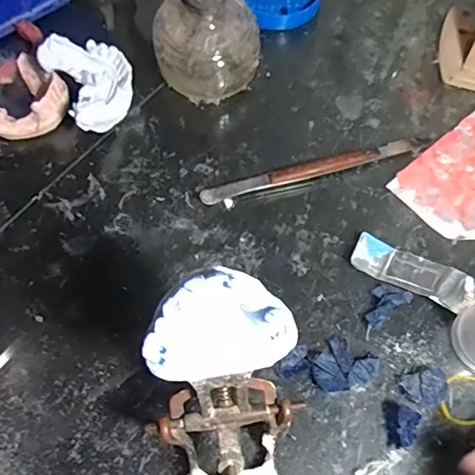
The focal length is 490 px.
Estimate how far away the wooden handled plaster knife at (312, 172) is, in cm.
35.2
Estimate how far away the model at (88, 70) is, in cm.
35.0
